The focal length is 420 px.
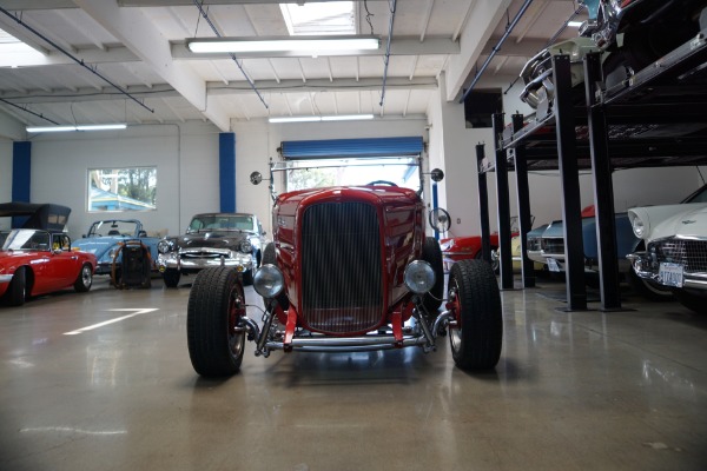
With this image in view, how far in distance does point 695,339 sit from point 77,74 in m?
12.9

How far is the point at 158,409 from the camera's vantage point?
2.04m

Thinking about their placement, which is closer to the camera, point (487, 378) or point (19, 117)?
point (487, 378)

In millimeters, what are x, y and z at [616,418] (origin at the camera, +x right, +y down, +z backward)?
(1125, 783, -1789)

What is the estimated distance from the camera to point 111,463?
1.54 meters

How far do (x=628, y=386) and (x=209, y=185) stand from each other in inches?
528

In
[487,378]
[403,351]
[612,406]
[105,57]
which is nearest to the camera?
[612,406]

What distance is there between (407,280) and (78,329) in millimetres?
3644

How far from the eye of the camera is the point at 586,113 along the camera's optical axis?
16.0ft

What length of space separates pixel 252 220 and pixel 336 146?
5.45 meters

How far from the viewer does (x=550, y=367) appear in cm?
253

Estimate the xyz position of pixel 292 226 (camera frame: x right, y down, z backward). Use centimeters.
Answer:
(-37, -5, -255)

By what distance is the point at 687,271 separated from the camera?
320 cm

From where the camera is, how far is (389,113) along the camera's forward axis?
14.1 metres

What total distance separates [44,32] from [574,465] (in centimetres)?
1096

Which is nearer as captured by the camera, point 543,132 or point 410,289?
point 410,289

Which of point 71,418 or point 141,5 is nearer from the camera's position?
point 71,418

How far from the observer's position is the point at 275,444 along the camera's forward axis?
5.38 feet

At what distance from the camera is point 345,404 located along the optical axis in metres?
2.03

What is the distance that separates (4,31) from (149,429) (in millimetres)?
10418

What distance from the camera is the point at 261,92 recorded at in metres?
11.6

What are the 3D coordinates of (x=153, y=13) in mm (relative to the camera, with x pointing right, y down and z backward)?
(-3861, -4294, -8094)

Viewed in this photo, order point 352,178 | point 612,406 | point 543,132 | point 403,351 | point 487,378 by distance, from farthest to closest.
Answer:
point 543,132
point 352,178
point 403,351
point 487,378
point 612,406
